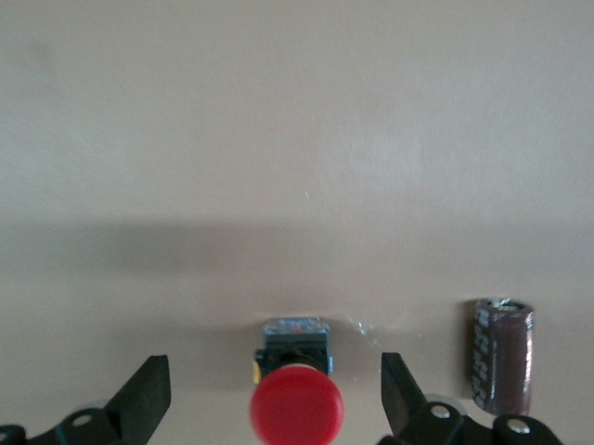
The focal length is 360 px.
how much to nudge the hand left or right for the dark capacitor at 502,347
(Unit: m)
right 0.121 m
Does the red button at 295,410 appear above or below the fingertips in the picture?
below
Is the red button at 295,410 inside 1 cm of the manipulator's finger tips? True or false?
false
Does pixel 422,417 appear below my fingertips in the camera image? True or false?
true
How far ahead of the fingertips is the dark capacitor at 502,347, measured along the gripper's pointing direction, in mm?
~30 mm
